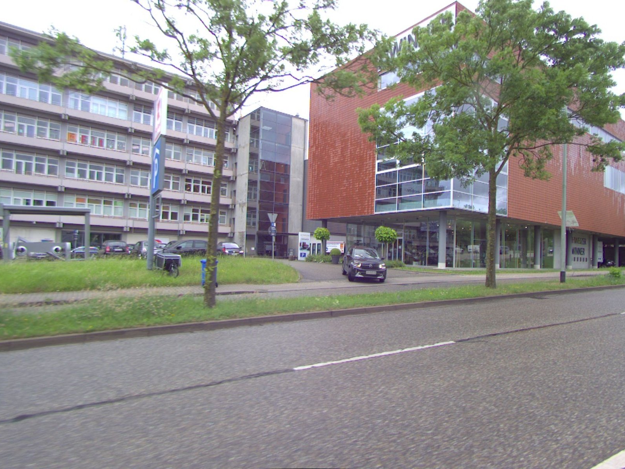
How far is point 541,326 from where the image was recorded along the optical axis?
732 centimetres

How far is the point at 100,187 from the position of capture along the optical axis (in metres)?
49.4

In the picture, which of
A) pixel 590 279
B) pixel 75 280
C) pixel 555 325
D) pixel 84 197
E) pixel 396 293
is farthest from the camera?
pixel 84 197

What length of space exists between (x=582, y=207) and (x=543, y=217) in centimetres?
925

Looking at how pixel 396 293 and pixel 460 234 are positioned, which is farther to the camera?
pixel 460 234

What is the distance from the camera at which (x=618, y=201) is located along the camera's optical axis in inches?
1862

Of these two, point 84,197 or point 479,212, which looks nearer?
point 479,212

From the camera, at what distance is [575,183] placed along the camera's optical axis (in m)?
39.3

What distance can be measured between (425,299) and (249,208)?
5469 cm

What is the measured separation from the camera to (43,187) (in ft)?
153

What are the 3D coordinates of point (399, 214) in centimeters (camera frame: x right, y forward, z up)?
(760, 3367, 169)

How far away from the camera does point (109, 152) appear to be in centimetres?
5010

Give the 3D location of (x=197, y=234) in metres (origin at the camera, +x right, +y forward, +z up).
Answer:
(-17.42, 58.19, 0.06)

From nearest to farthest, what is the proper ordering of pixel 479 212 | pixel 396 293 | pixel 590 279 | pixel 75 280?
pixel 396 293, pixel 75 280, pixel 590 279, pixel 479 212

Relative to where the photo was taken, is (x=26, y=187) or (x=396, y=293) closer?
(x=396, y=293)

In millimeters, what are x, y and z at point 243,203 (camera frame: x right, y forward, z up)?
(-10343, 57976, 4522)

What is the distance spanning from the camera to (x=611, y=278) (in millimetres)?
16862

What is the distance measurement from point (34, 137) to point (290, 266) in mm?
41879

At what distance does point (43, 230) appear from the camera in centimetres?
4666

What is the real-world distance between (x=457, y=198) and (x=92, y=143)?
4477cm

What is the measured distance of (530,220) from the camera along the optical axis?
35981mm

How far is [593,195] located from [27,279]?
1979 inches

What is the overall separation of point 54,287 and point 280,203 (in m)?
46.3
